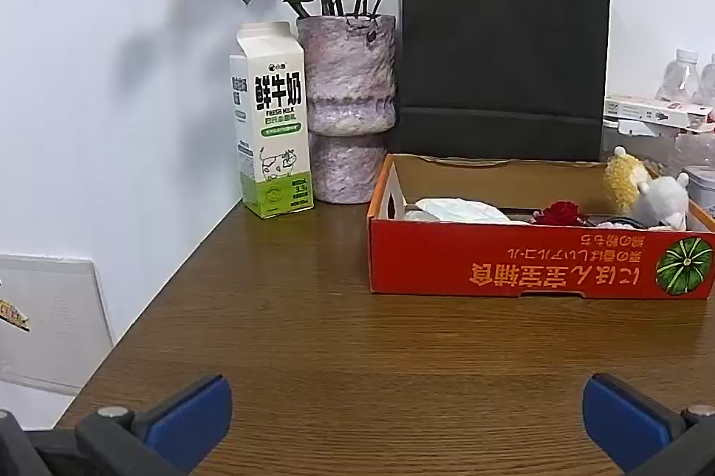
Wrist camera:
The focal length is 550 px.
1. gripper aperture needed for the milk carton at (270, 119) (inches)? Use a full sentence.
The breadth of the milk carton at (270, 119) is about 3 in.
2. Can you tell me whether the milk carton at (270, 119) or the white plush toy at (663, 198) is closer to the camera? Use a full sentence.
Of the milk carton at (270, 119) and the white plush toy at (663, 198), nearest the camera position is the white plush toy.
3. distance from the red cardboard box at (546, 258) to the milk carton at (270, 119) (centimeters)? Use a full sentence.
The distance from the red cardboard box at (546, 258) to the milk carton at (270, 119) is 36 cm.
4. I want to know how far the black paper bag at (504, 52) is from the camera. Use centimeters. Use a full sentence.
The distance from the camera to the black paper bag at (504, 52) is 63 cm.
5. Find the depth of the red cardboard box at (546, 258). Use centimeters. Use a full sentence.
Along the camera's viewing axis, the red cardboard box at (546, 258) is 46 cm out.
